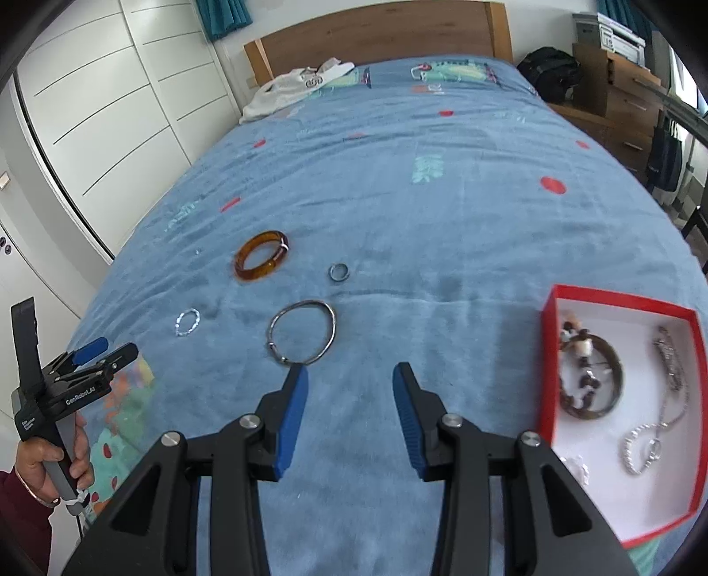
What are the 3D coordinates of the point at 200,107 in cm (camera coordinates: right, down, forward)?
(-91.7, -117.9, 117.0)

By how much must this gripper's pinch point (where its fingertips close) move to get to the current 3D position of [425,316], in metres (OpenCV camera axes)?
(0.062, -0.022, 0.094)

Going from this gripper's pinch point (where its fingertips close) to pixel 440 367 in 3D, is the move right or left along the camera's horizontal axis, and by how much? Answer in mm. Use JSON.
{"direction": "right", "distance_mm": 67}

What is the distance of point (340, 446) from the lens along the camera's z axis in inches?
7.01

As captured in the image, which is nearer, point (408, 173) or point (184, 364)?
point (184, 364)

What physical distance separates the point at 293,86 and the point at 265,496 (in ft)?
4.735

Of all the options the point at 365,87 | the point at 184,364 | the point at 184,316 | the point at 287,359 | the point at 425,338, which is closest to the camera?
the point at 425,338

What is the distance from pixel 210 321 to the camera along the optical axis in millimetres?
289

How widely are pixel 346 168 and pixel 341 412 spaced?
384 millimetres

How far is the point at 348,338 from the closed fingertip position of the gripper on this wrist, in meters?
0.102

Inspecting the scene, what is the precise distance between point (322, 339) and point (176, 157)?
1.477 meters

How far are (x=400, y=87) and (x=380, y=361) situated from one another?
3.470 ft

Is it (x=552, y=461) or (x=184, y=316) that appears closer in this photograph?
(x=552, y=461)

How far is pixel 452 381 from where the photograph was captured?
0.184 m

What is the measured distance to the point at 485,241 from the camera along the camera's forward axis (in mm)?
258

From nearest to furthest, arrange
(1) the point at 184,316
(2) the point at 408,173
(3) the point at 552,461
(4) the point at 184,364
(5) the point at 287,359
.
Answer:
1. (3) the point at 552,461
2. (5) the point at 287,359
3. (4) the point at 184,364
4. (1) the point at 184,316
5. (2) the point at 408,173

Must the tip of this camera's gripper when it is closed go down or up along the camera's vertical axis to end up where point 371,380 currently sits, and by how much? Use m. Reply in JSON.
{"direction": "down", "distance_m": 0.026}

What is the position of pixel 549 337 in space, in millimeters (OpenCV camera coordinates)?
(156, 30, 169)

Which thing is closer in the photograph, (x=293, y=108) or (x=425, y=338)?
(x=425, y=338)

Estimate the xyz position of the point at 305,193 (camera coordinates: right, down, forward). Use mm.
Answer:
(-70, -166, 402)

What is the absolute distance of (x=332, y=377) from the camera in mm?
214

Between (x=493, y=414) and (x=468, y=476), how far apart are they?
133 mm

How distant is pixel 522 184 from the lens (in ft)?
1.008

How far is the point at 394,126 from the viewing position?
519mm

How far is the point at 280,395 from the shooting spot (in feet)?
0.308

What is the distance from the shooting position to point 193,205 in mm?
533

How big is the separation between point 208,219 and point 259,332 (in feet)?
1.035
